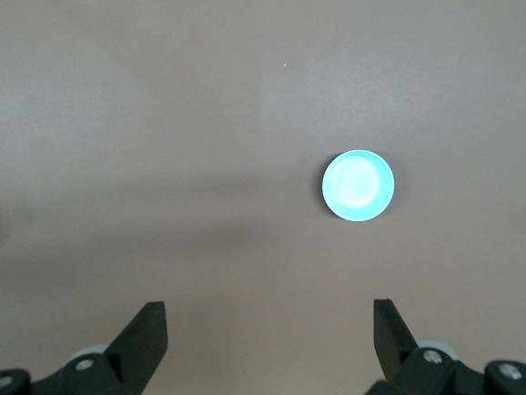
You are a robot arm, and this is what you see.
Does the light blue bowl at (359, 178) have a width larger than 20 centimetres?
no

